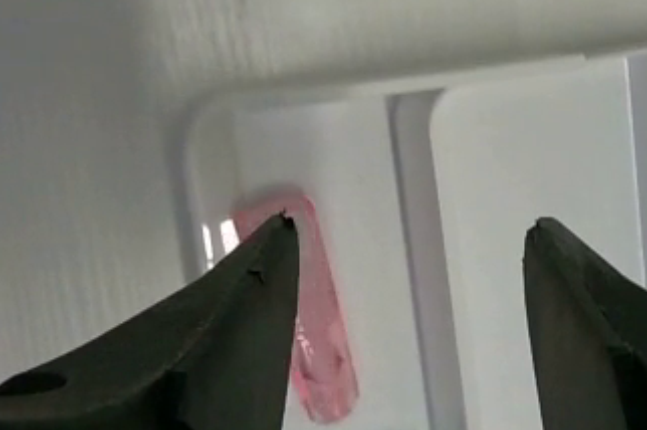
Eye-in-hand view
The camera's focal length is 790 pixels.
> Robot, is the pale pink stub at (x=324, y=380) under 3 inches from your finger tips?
no
